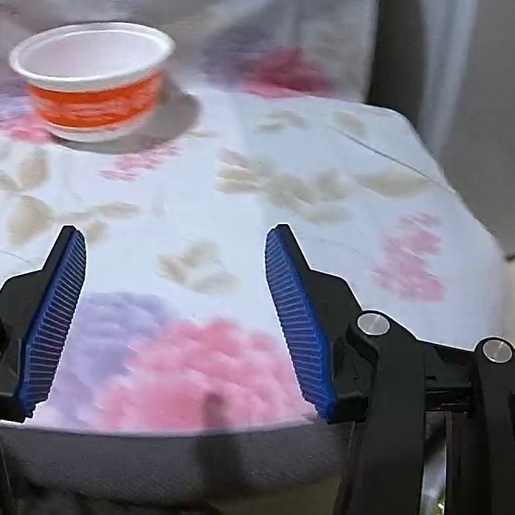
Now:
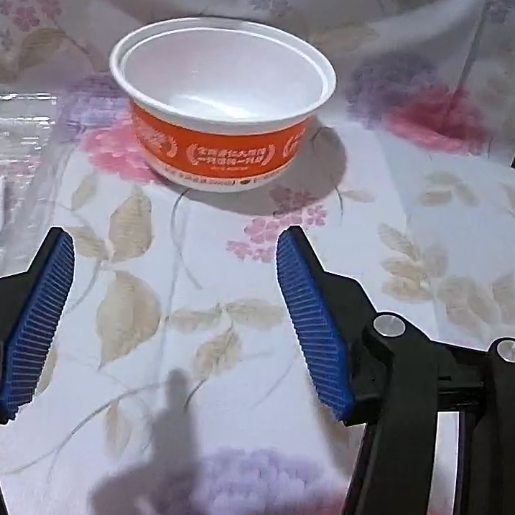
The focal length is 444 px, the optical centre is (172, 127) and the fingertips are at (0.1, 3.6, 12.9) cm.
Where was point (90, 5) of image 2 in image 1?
out of view
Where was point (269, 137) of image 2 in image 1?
[121, 90]
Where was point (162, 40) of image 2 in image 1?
[50, 43]
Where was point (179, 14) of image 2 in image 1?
[62, 24]
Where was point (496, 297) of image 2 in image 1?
[318, 185]
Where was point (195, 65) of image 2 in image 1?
[71, 54]
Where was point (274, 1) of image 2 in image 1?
[130, 4]
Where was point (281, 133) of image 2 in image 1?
[131, 87]
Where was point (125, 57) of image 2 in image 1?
[21, 55]
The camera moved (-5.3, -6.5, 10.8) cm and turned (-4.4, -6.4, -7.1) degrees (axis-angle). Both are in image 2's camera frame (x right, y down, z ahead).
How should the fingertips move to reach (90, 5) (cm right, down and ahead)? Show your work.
In image 1: out of view, so can't triangulate
Estimated depth: about 34.2 cm
Right of the camera: about -6.6 cm
Down from the camera: about -9.8 cm
From the fingertips = (right, down, depth) - fingertips = (-6.6, -9.8, 34.2) - (0.1, 3.6, 12.9) = (-6.7, -13.4, 21.3) cm
Would closing now pinch that exact spot? no
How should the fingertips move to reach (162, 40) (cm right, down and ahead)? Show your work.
In image 1: (50, 43)
Lens distortion: too large to triangulate
Estimated depth: about 32.5 cm
Right of the camera = (x - centre x) * depth / focal length = (162 - 172) * 32.5 / 444 = -0.7 cm
Down from the camera = (y - centre y) * depth / focal length = (40 - 127) * 32.5 / 444 = -6.4 cm
From the fingertips = (right, down, depth) - fingertips = (-0.7, -6.4, 32.5) - (0.1, 3.6, 12.9) = (-0.8, -10.0, 19.6) cm
Would closing now pinch that exact spot? no
